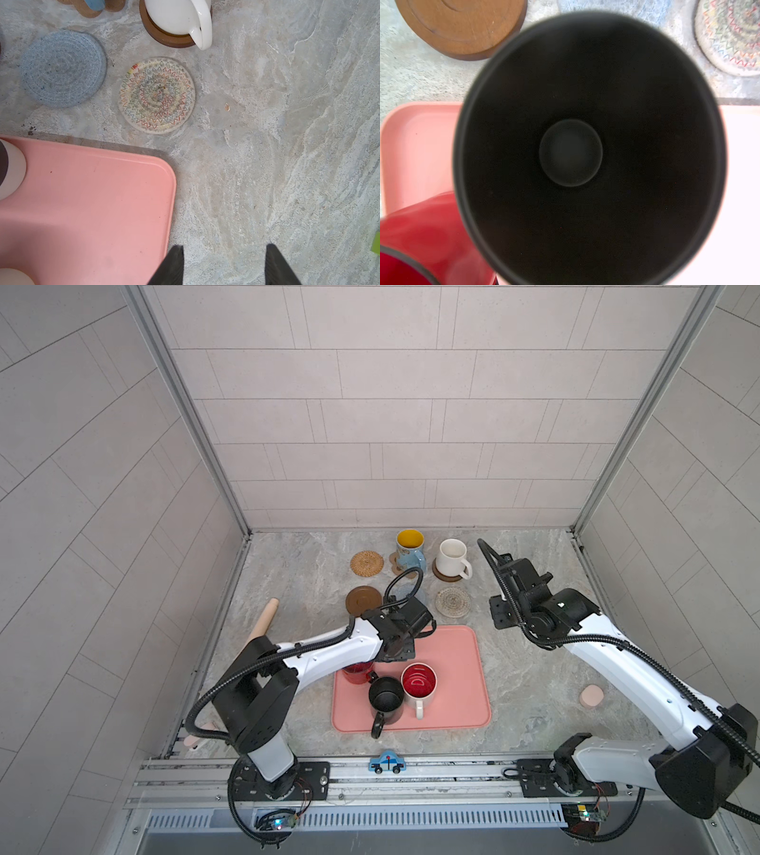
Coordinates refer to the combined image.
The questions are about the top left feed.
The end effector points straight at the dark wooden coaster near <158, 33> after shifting 8.7 centimetres to the left and 7.6 centimetres up.
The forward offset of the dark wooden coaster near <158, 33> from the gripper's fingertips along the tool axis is 28.2 centimetres.
